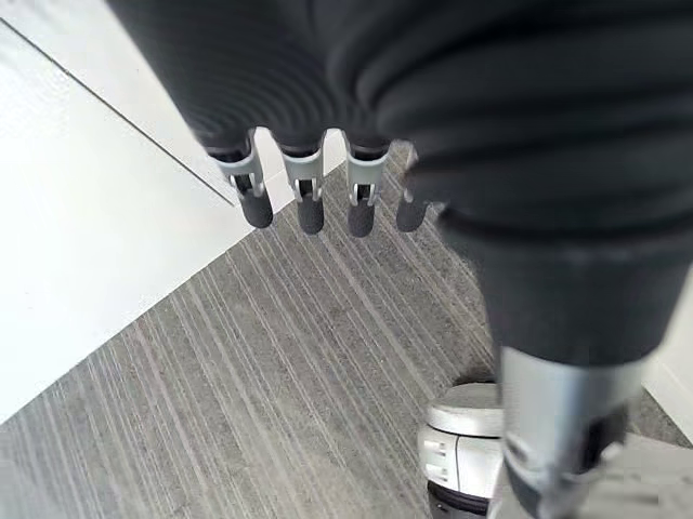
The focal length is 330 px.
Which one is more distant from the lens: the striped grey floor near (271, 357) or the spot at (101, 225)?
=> The striped grey floor near (271, 357).
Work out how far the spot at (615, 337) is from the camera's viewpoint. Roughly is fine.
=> 3 inches.
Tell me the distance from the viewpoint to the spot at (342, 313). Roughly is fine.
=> 25 inches.
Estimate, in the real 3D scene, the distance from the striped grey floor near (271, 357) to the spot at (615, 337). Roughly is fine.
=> 26 inches.
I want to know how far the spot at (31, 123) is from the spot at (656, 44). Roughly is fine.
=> 21 inches.
